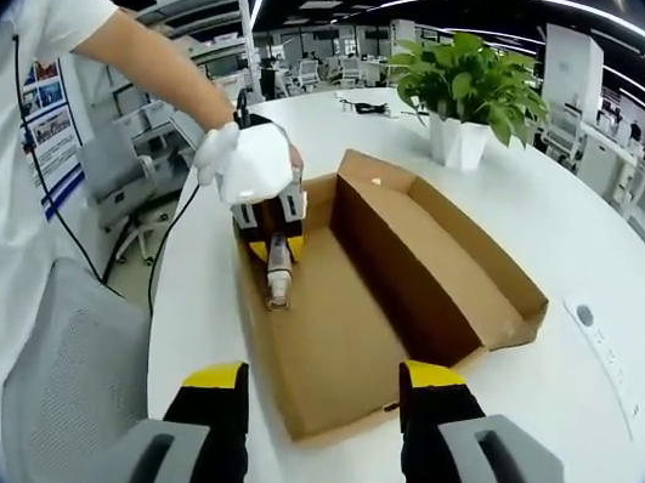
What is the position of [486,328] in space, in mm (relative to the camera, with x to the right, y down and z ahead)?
(139, 72, 176)

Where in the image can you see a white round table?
[614, 257]

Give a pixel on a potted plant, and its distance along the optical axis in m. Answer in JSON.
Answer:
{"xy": [468, 80], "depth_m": 0.341}

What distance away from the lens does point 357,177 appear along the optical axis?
36.8 cm

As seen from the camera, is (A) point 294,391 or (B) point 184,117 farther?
(B) point 184,117

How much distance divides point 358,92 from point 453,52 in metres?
1.102

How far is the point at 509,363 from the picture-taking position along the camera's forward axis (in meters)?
0.209

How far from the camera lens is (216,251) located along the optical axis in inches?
15.57

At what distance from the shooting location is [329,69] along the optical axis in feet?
16.738

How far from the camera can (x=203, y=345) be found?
0.271m

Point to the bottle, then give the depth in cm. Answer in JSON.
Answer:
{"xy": [279, 276], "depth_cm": 30.0}

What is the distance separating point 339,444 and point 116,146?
89.22 inches

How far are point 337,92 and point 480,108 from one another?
1188 mm

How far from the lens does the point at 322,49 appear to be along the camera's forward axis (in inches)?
198.10

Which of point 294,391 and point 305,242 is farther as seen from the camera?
point 305,242

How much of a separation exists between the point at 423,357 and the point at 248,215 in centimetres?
25.3

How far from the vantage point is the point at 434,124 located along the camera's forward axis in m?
0.504

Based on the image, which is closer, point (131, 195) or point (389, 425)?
point (389, 425)

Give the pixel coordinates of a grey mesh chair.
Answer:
[55, 391]

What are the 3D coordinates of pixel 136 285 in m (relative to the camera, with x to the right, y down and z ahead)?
(-1.273, 0.287, 1.400)

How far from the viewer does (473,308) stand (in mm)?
191
